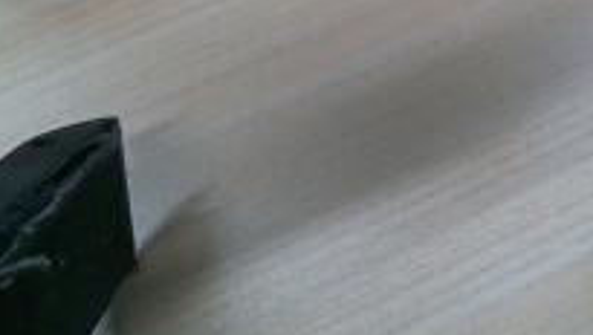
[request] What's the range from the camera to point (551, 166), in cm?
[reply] Roughly 10.0 centimetres from the viewpoint.
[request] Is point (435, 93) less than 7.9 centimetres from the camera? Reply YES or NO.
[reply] NO.
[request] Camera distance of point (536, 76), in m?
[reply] Looks like 0.106 metres.
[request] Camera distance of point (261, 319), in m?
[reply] The camera is 0.098 metres from point (261, 319).
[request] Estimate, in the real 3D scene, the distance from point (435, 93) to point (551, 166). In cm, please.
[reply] Close to 2.3 centimetres.
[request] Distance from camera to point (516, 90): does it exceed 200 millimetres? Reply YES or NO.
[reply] NO.
